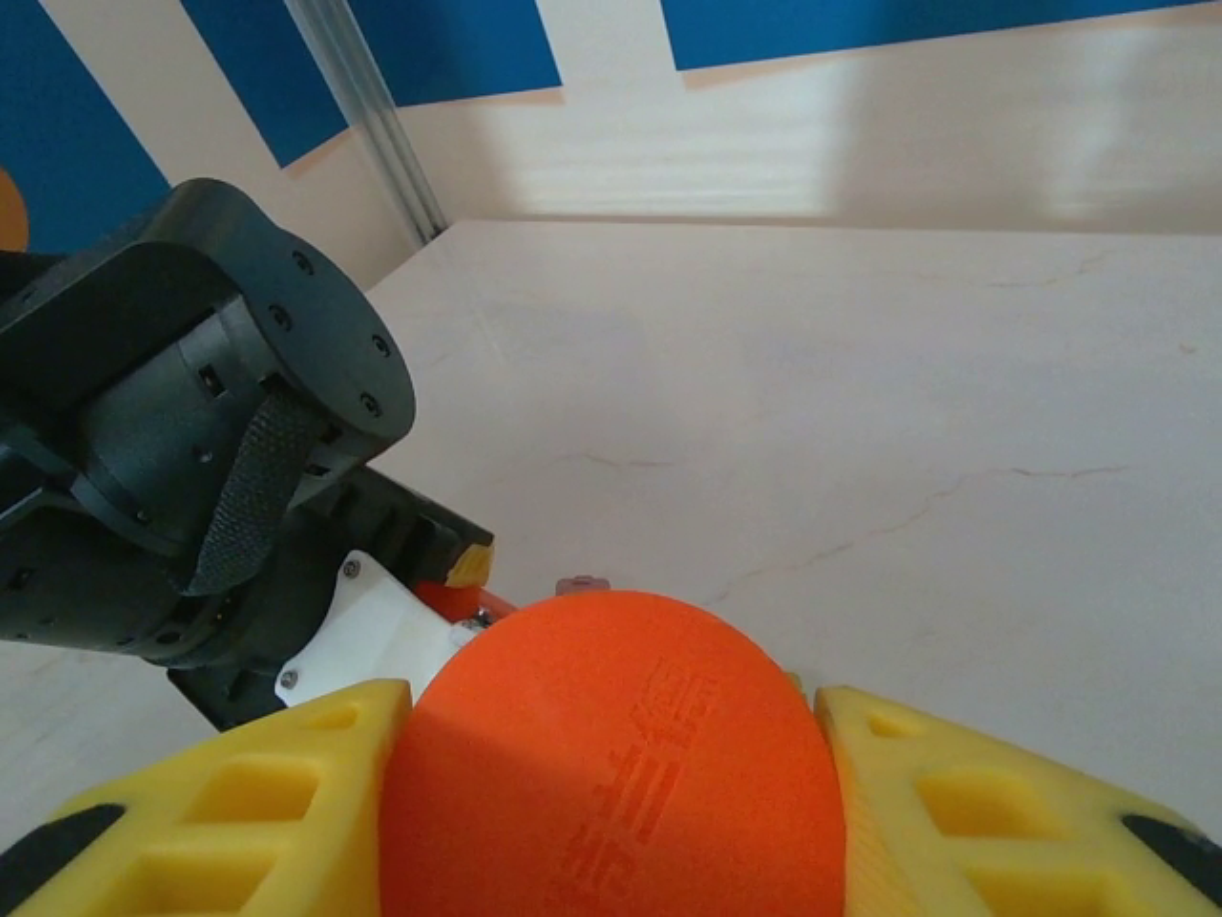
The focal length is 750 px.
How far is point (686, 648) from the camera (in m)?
0.083
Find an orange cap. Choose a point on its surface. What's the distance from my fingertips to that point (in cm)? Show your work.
Where the fingertips would meet: pixel (617, 726), depth ≈ 9.4 cm
Orange cap: pixel (613, 755), depth ≈ 7.5 cm
Forward = object depth - fingertip depth = 7.5 - 9.4 = -1.9 cm
Right of the fingertips ≈ -0.1 cm
Down from the fingertips ≈ -0.4 cm
Distance = sqrt(forward^2 + right^2 + down^2) = sqrt((-1.9)^2 + (-0.1)^2 + (-0.4)^2) = 1.9 cm
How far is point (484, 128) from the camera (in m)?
0.775
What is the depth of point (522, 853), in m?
0.058
